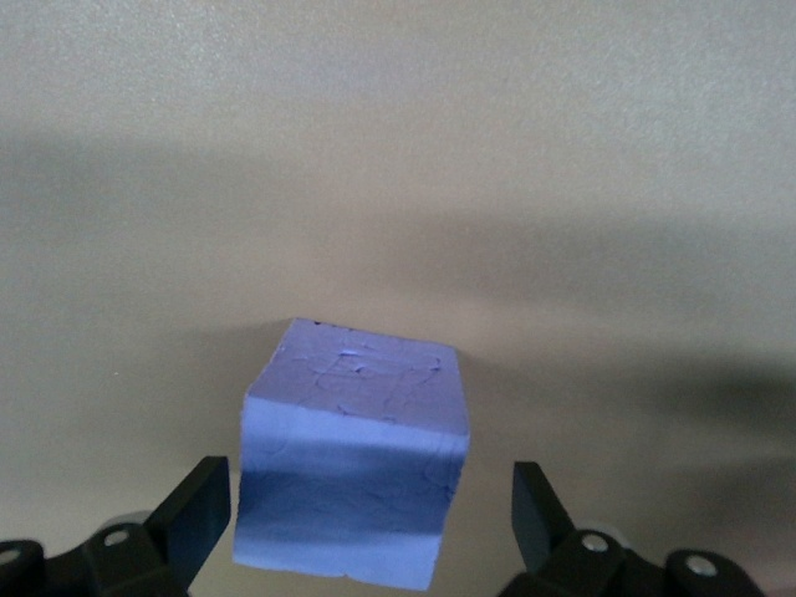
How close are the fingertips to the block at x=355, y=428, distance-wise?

~4.5 centimetres

